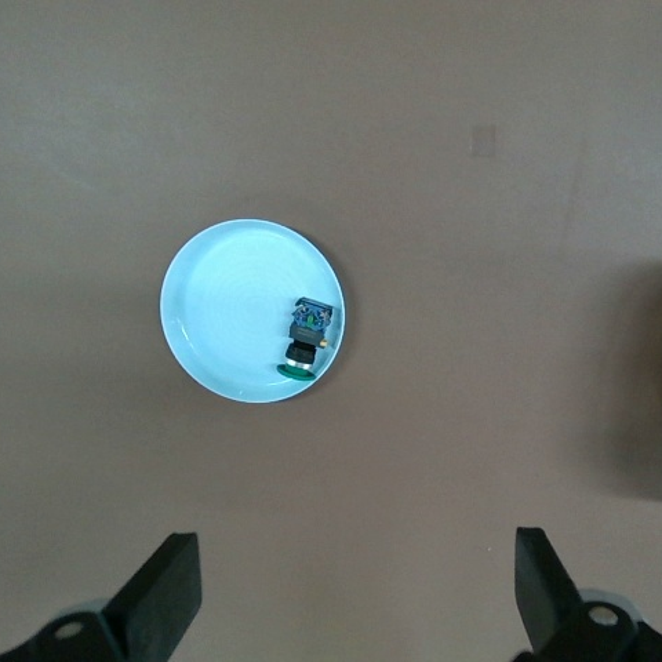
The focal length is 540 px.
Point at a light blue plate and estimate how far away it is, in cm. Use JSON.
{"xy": [235, 282], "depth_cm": 53.4}
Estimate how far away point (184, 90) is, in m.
0.503
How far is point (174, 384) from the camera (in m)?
0.561
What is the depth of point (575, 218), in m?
0.516
